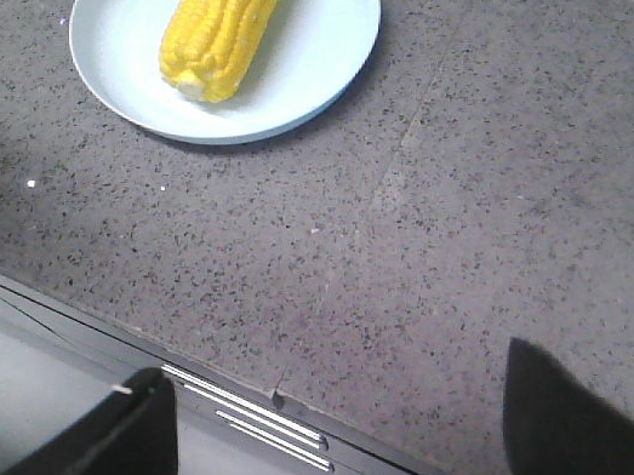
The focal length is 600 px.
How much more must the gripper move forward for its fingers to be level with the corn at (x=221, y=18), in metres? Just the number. 0.239
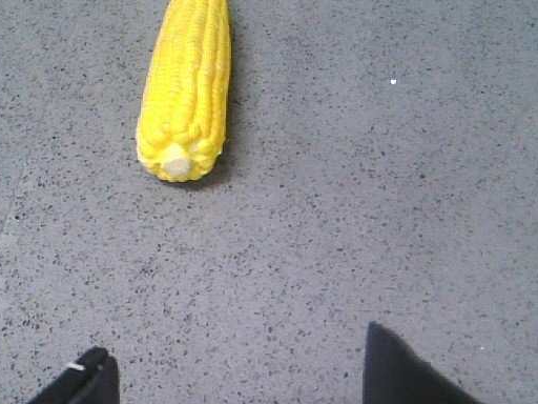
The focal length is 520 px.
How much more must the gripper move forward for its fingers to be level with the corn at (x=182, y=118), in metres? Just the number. 0.174
